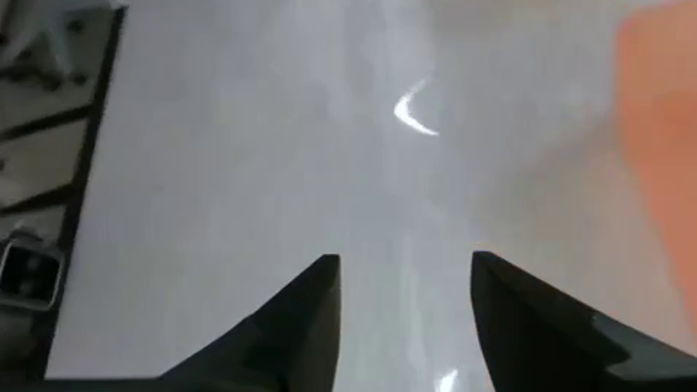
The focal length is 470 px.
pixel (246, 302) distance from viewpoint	32 cm
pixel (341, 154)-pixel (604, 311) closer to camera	pixel (604, 311)
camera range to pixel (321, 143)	35 cm
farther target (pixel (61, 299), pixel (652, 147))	pixel (61, 299)
